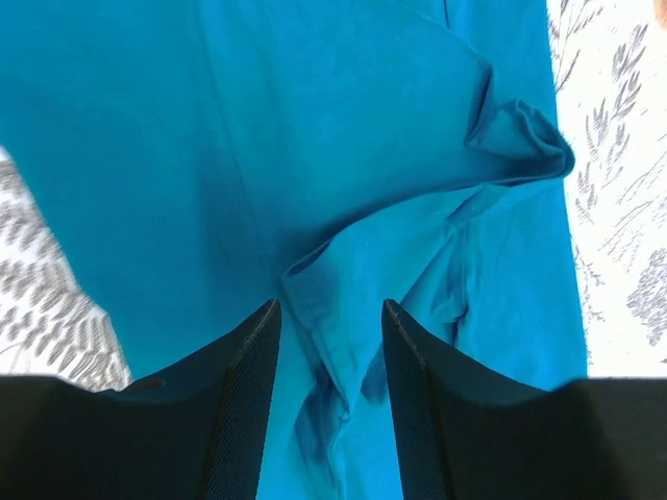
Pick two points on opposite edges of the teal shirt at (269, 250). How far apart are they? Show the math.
Physical size ≈ 24.3 cm
Edges: (64, 250), (570, 250)
Apparent size = 570 - 64 = 506 px
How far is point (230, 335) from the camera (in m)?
0.106
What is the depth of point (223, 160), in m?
0.156
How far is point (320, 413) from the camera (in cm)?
19.4
